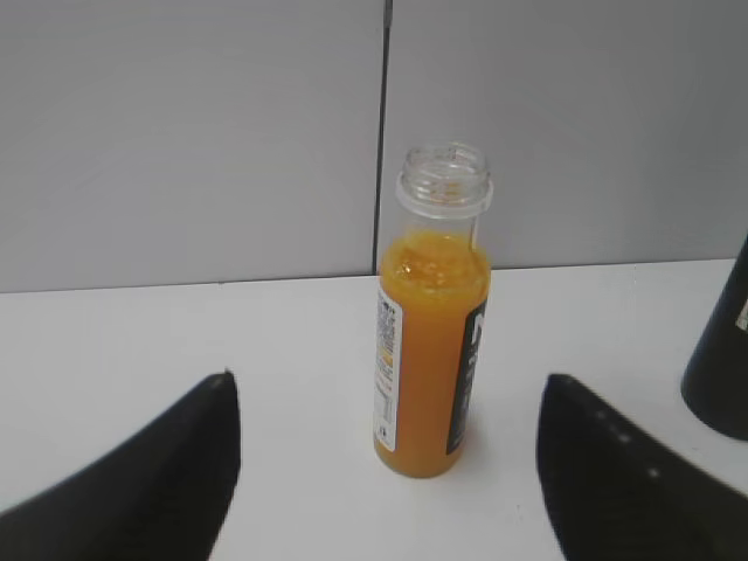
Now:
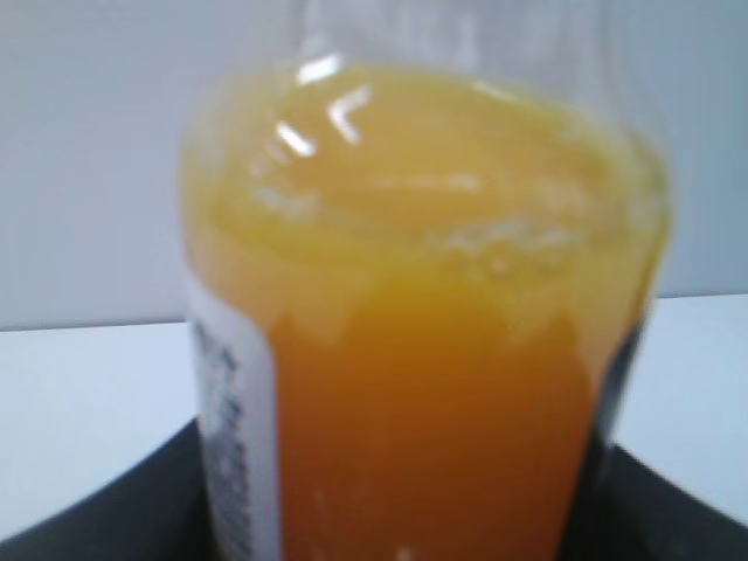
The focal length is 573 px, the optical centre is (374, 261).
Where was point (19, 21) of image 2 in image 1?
[256, 141]
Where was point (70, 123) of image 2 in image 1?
[276, 183]
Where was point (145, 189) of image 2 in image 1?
[309, 212]
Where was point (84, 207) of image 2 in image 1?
[280, 221]
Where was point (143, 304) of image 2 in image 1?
[305, 267]
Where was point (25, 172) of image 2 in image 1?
[254, 206]
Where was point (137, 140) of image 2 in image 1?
[306, 189]
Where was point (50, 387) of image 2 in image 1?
[270, 309]
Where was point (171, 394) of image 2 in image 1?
[326, 314]
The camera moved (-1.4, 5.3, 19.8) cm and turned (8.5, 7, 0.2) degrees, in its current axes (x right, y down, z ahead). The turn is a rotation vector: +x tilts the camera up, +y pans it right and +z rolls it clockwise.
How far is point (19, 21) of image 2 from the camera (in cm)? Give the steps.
Match in image 1: (256, 141)
Lens distortion: small
Without the rotation = (256, 141) rotated by (-8.5, -7, -0.2) degrees = (184, 226)
Parallax in y = 226 - 21 = 205 px
Pixels from centre = 226 - 261 = -35 px
Depth = (focal length * move down - pixels from centre * move ahead) / parallax = (573 * 5.3 - (-35) * 19.8) / 205 = (3036.9 - (-693)) / 205 = 3729.9 / 205 = 18.2 cm
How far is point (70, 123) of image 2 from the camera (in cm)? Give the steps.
Match in image 1: (276, 183)
Lens distortion: small
Without the rotation = (276, 183) rotated by (-8.5, -7, -0.2) degrees = (203, 268)
Parallax in y = 268 - 123 = 145 px
Pixels from centre = 268 - 261 = 7 px
Depth = (focal length * move down - pixels from centre * move ahead) / parallax = (573 * 5.3 - 7 * 19.8) / 145 = (3036.9 - 138.6) / 145 = 2898.3 / 145 = 20.0 cm
